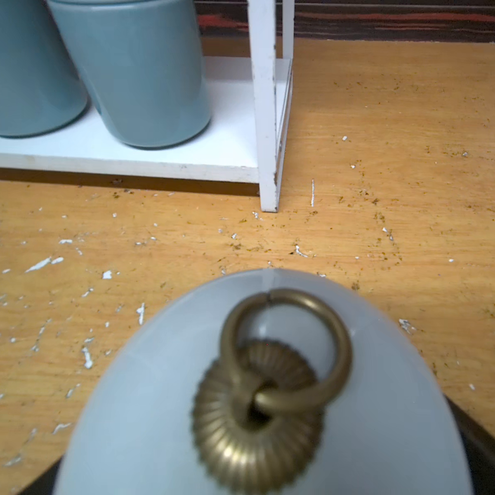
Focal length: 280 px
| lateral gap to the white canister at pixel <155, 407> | left 2.4 centimeters |
